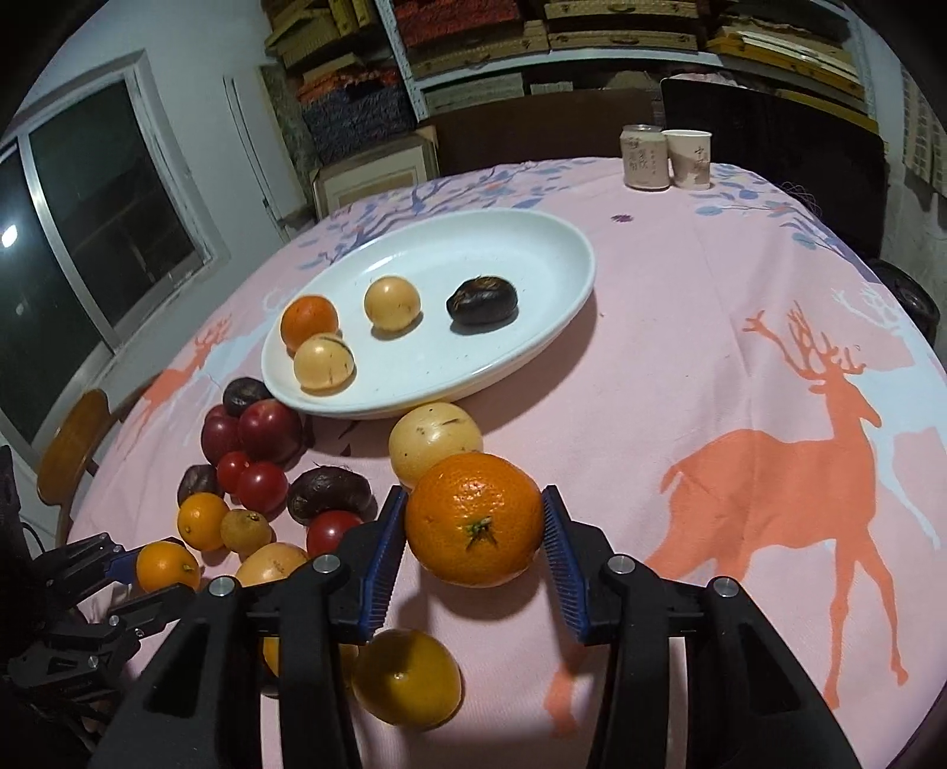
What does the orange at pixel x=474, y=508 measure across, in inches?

1.7in

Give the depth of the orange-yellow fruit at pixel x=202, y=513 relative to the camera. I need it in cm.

15.1cm

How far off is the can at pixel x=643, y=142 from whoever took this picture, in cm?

34.0cm

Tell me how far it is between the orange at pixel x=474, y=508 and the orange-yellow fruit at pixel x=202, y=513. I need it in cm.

16.1cm

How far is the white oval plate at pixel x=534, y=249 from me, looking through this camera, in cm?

28.2cm

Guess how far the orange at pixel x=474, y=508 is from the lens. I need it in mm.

100mm

